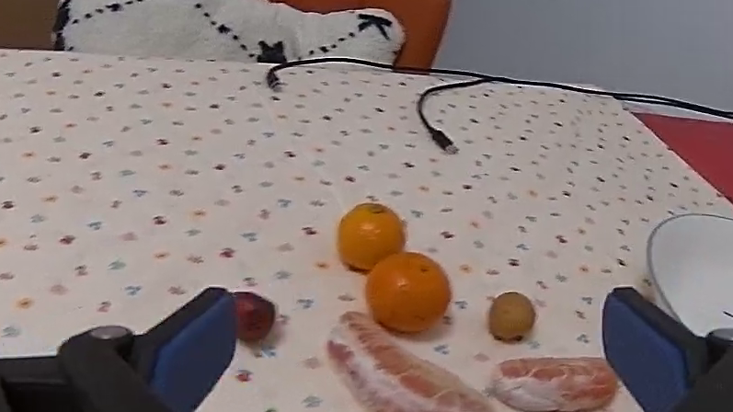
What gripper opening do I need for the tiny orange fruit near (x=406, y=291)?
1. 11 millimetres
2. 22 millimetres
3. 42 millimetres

3.

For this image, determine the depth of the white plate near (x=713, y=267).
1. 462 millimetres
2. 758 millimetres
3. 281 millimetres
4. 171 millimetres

1.

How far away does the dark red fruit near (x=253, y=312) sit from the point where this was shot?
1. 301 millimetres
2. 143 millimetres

1.

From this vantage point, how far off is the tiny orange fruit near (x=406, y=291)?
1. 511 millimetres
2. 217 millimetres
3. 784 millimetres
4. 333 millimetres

4.

